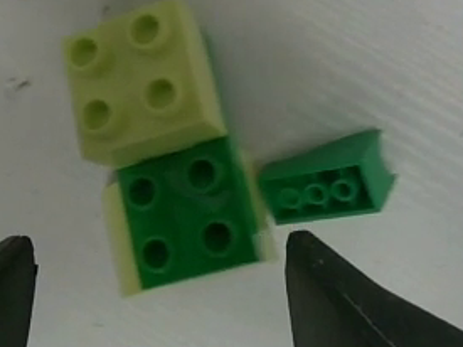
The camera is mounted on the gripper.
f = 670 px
- The pale yellow-green brick seen at (138, 71) width?
- Roughly 34 millimeters.
